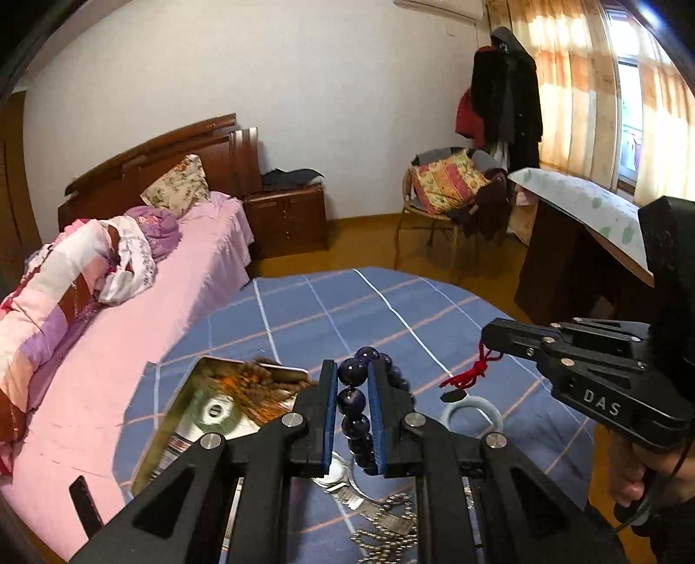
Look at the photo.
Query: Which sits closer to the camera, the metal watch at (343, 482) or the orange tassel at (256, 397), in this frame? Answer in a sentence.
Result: Of the metal watch at (343, 482) and the orange tassel at (256, 397), the one in front from the camera's view is the metal watch.
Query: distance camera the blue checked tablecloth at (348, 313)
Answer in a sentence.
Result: The blue checked tablecloth at (348, 313) is at a depth of 406 mm.
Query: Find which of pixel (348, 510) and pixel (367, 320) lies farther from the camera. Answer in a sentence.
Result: Of pixel (348, 510) and pixel (367, 320), the more remote from the camera is pixel (367, 320).
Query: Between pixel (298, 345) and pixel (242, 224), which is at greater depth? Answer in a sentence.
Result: Ranking pixel (298, 345) and pixel (242, 224) by depth, the farther comes out as pixel (242, 224).
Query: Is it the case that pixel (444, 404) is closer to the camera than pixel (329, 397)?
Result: no
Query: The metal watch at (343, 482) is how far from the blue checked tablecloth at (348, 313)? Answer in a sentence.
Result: The metal watch at (343, 482) lies at a distance from the blue checked tablecloth at (348, 313) of about 248 mm.
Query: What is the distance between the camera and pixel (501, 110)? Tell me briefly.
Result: The range from the camera to pixel (501, 110) is 1208 mm.
